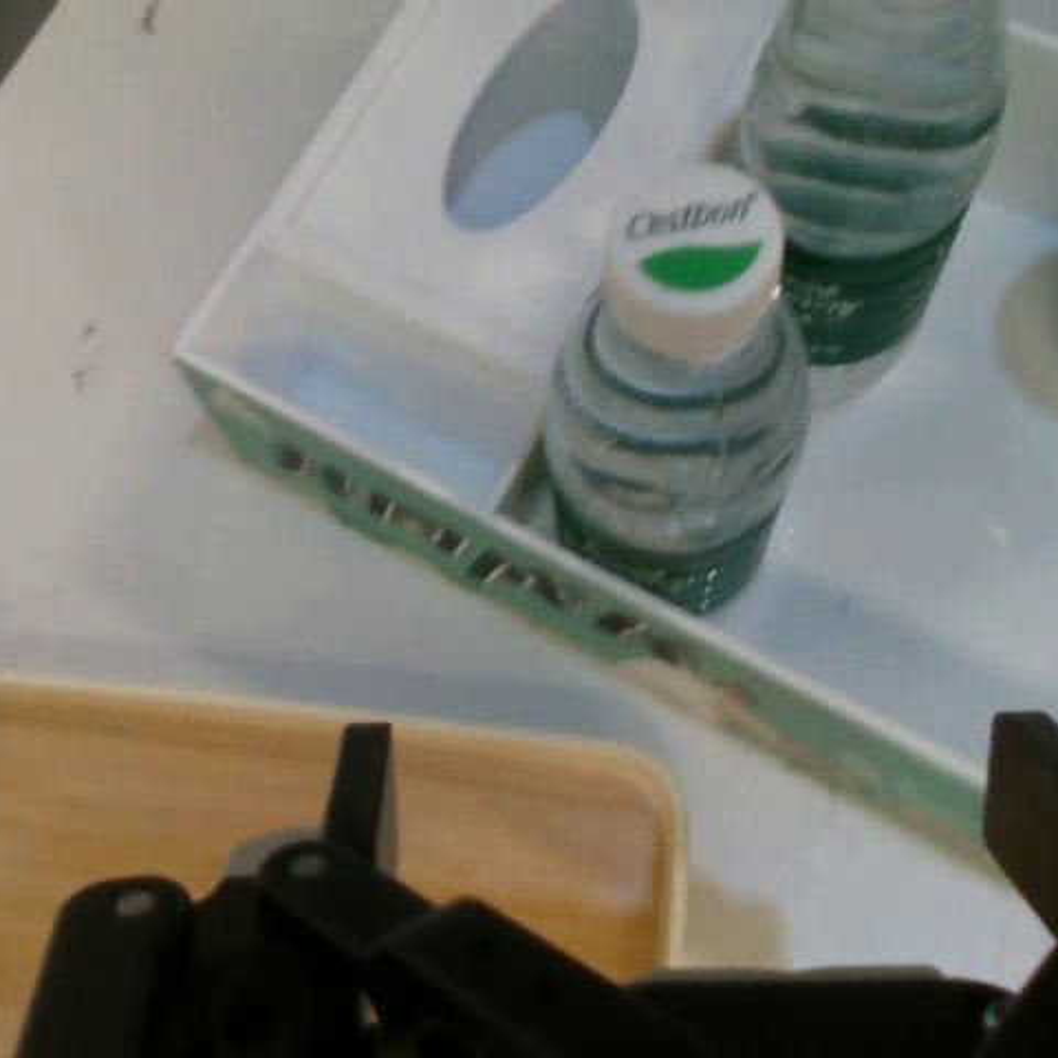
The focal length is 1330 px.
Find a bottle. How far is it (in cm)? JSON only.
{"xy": [677, 402], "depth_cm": 27.4}
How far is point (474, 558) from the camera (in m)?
0.390
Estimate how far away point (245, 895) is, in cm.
12.9
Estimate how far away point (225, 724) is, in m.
0.420
